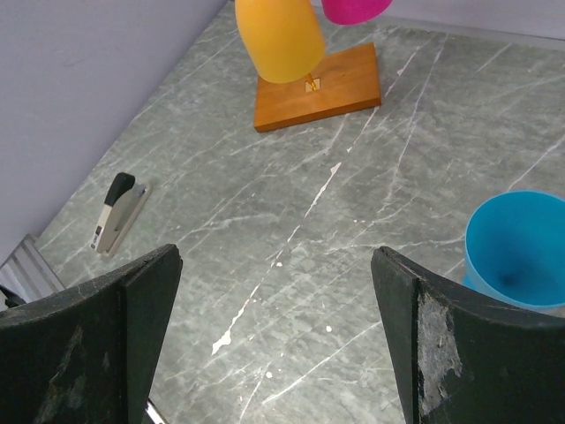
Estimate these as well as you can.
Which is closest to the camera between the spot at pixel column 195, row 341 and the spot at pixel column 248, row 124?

the spot at pixel column 195, row 341

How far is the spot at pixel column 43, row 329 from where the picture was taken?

6.3 cm

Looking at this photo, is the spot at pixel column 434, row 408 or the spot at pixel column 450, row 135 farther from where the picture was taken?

the spot at pixel column 450, row 135

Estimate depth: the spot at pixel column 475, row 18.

52.3 cm

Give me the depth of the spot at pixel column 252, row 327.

46.5 cm

